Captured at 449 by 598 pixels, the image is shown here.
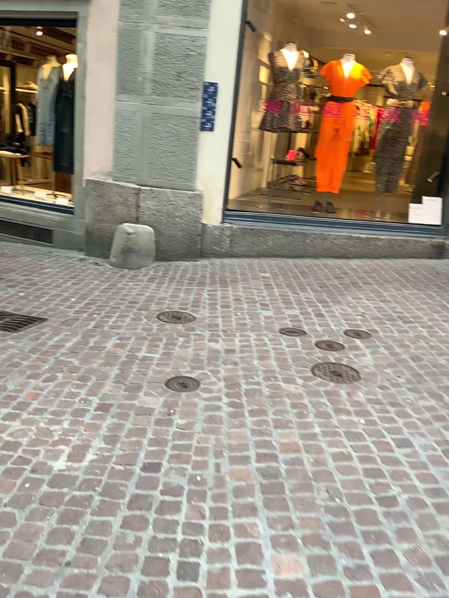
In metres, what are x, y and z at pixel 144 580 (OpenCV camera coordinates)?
(-0.25, 0.88, 1.80)

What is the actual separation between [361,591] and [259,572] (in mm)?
323

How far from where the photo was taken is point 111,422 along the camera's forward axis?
9.05 feet

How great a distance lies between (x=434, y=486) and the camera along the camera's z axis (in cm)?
235

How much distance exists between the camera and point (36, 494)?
7.13 feet

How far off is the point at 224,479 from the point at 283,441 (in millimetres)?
423

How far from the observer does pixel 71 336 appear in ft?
12.7

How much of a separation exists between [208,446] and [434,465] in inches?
39.1

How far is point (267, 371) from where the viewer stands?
344cm

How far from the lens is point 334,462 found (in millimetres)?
2491

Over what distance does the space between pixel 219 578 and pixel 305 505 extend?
1.66ft

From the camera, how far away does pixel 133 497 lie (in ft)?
7.21

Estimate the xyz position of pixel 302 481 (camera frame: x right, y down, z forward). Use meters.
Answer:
(0.32, 0.75, 2.35)

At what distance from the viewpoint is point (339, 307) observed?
4.63 meters

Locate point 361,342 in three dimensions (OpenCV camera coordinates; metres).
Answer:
(0.94, 0.30, 3.94)

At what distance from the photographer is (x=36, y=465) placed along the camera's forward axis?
237 centimetres

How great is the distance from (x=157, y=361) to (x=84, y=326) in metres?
0.81
